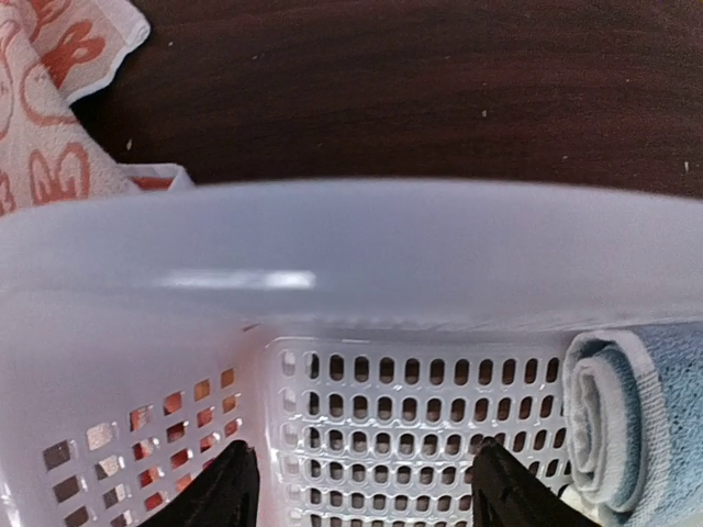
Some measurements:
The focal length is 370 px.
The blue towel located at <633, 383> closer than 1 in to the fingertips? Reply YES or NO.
NO
